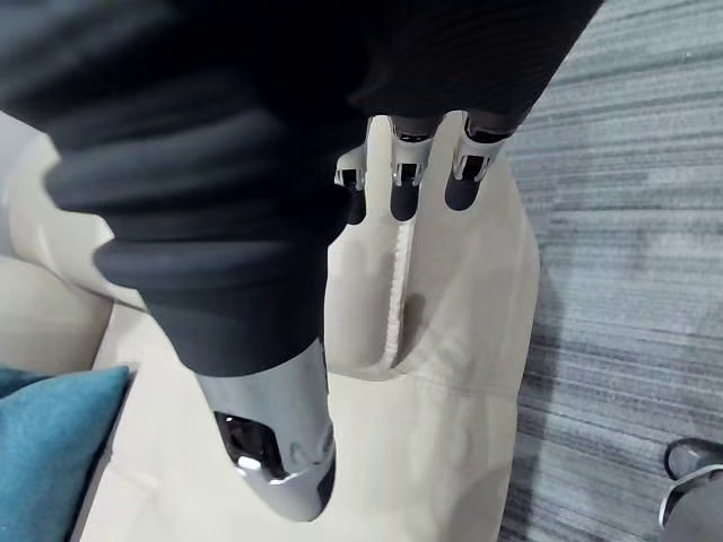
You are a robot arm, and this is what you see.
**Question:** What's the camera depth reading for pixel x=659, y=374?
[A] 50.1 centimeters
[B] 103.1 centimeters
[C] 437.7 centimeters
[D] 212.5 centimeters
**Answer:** [A] 50.1 centimeters

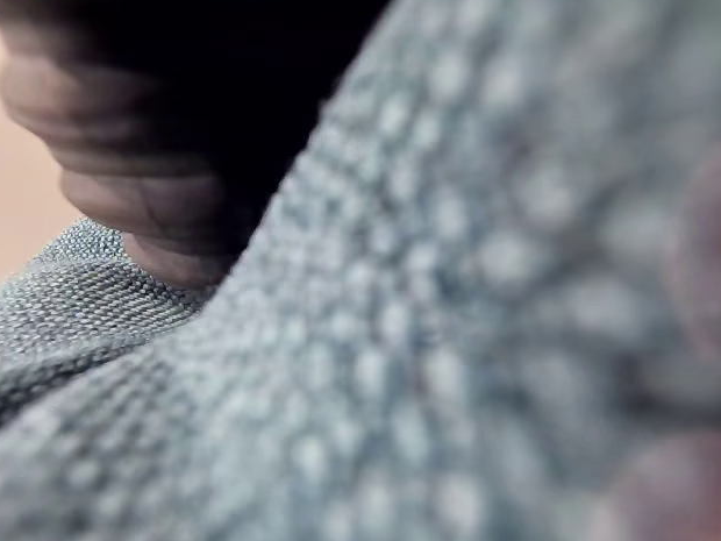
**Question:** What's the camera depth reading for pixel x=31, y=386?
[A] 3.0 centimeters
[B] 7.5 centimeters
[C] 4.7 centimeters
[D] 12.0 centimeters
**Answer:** [C] 4.7 centimeters

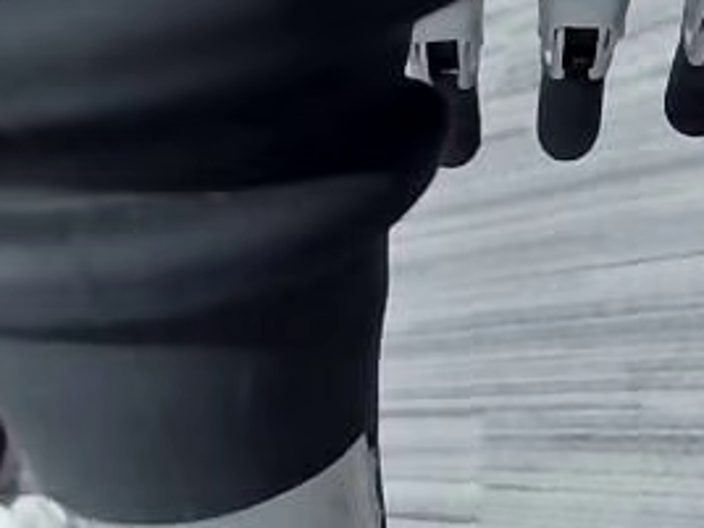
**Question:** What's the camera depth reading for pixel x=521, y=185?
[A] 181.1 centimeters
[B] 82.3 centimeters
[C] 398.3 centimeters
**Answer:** [B] 82.3 centimeters

